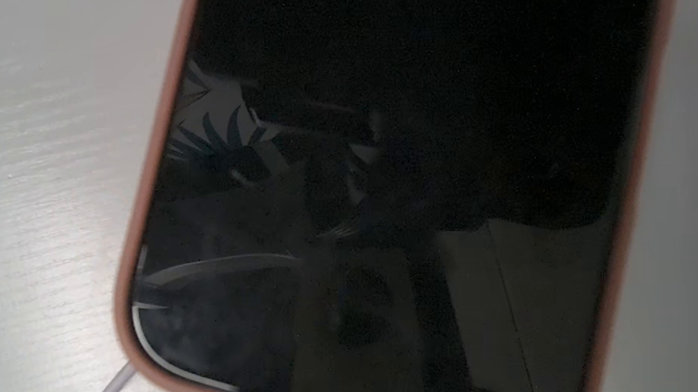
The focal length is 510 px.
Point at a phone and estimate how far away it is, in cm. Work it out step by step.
Position in the image: (375, 246)
Endpoints: (169, 67), (640, 157)
Size in pixels = √((640 − 169)² + (157 − 67)²) = 480 px
True size ≈ 7.1 cm
Distance from the camera = focal length × true size / size in pixels = 510 × 7.1 / 480 = 7.5 cm
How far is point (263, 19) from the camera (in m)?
0.08
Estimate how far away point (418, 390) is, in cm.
7.2
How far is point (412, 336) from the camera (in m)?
0.07
